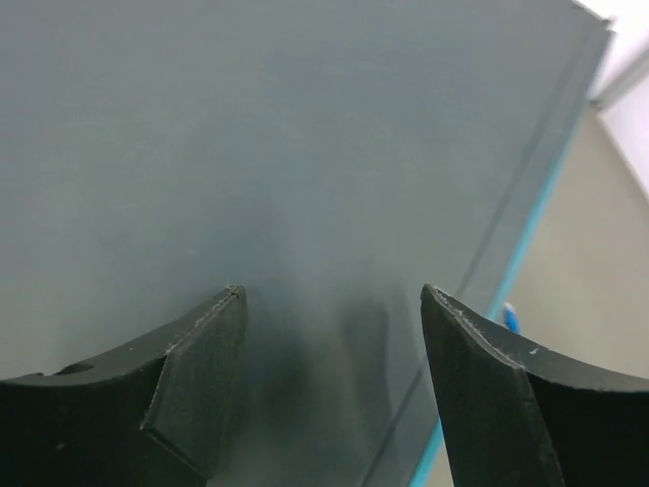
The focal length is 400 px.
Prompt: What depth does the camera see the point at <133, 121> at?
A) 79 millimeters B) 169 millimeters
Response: B) 169 millimeters

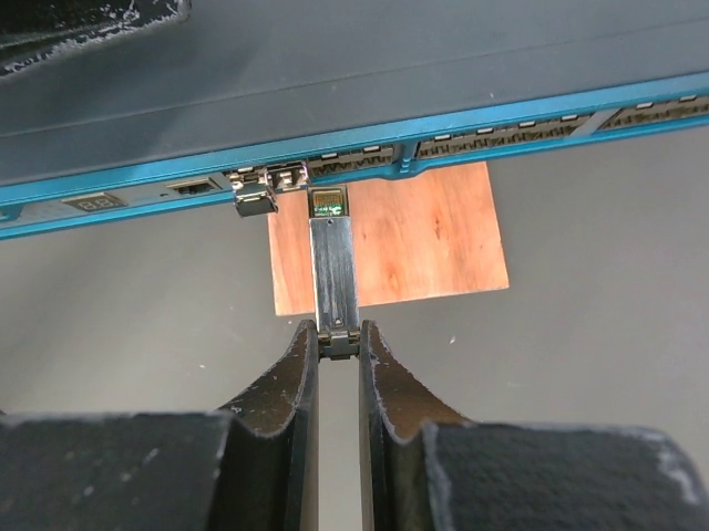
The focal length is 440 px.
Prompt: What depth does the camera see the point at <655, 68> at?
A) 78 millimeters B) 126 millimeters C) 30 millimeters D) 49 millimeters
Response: B) 126 millimeters

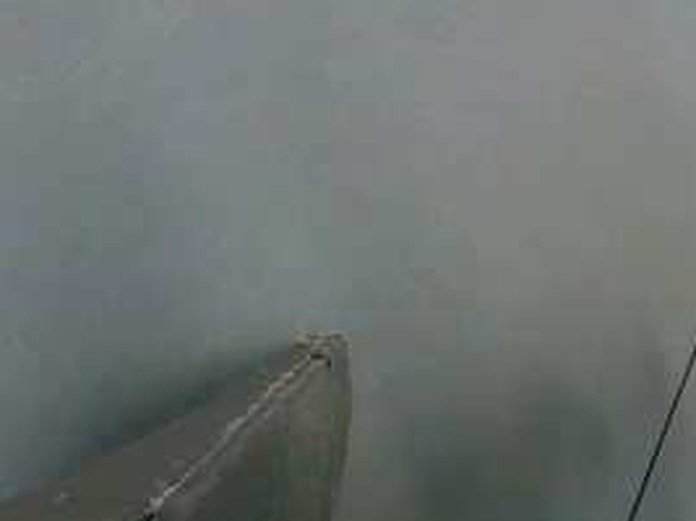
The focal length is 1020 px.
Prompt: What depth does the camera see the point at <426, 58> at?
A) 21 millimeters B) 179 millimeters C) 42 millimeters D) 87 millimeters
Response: B) 179 millimeters

